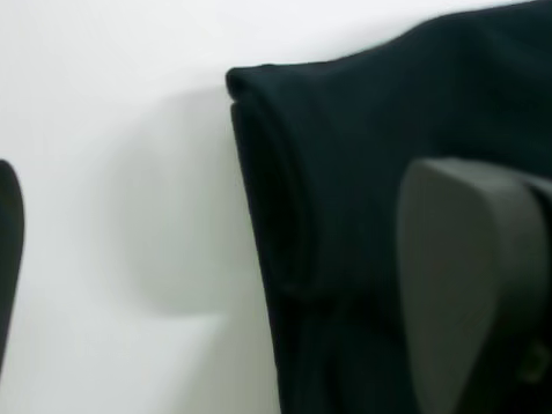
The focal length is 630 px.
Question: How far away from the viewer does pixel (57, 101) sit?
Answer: approx. 223 millimetres

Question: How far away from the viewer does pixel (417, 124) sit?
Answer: approx. 214 millimetres

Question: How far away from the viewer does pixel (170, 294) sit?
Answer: approx. 208 millimetres

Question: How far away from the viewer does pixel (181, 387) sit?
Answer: approx. 203 millimetres

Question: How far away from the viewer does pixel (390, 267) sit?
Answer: approx. 203 millimetres

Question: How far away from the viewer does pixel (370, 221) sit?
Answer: approx. 204 millimetres

